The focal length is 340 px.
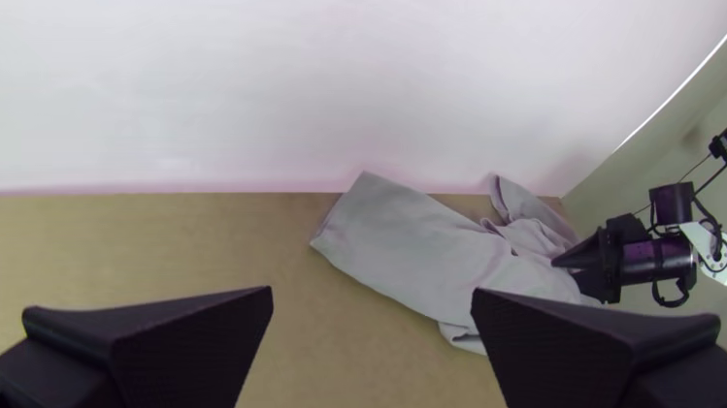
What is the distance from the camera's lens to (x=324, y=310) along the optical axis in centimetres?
28.3

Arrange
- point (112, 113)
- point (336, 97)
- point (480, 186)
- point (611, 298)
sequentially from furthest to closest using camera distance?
1. point (480, 186)
2. point (611, 298)
3. point (336, 97)
4. point (112, 113)

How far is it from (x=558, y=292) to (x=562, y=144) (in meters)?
0.325

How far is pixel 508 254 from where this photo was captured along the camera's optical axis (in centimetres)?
35.6

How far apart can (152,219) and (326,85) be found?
18.7cm

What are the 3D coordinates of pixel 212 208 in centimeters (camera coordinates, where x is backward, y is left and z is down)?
(-28.5, 13.8, 0.4)

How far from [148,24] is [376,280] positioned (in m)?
0.294

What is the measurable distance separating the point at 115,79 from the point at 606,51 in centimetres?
54.4

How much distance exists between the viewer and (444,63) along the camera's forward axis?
11.14 inches

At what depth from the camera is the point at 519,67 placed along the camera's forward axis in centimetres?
32.0

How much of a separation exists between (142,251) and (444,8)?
311mm

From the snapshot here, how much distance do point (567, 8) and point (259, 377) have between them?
0.444 m

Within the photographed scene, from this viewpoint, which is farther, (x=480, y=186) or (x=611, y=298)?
(x=480, y=186)

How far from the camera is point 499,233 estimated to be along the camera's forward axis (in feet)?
1.475

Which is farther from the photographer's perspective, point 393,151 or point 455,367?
point 393,151

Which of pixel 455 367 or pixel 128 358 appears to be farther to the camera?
pixel 455 367

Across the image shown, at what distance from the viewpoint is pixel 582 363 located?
0.049 meters

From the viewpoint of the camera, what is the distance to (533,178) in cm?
62.0

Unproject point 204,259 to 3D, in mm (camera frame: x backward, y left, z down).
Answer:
(-255, 133, 46)

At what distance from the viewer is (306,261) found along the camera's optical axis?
0.993ft

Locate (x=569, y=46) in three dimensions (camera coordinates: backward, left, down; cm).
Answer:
(-30.9, -24.0, -18.9)

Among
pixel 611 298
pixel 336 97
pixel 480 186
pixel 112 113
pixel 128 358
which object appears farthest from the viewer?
pixel 480 186

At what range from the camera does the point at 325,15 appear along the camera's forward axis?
204 mm
